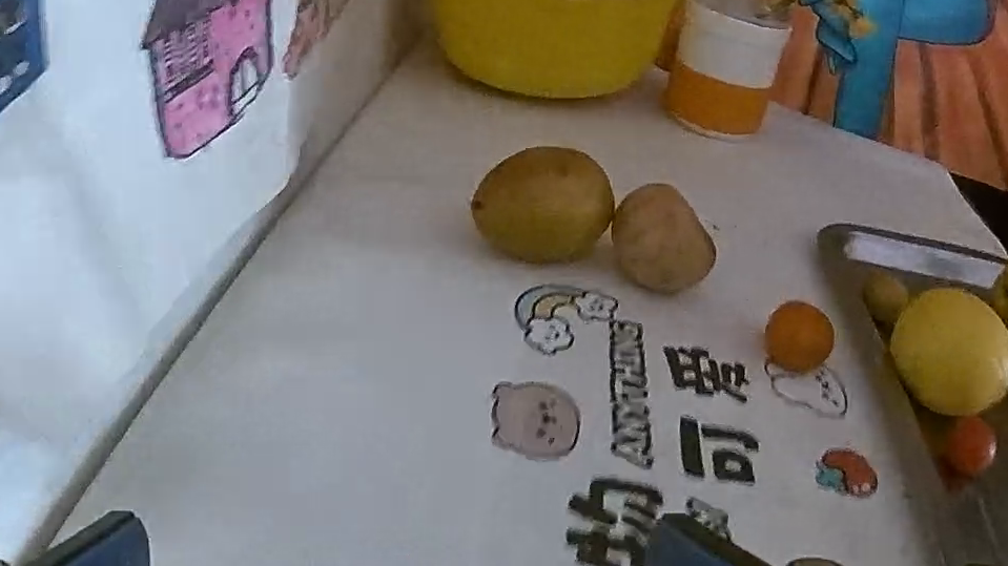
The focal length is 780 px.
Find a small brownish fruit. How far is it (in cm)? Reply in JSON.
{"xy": [662, 244], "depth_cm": 33.2}
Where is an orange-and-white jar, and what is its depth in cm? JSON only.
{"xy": [733, 40], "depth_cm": 48.3}
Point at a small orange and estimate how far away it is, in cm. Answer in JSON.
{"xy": [797, 334], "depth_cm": 30.5}
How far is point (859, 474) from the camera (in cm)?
26.5
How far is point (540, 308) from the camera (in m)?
0.335
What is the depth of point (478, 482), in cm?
25.1
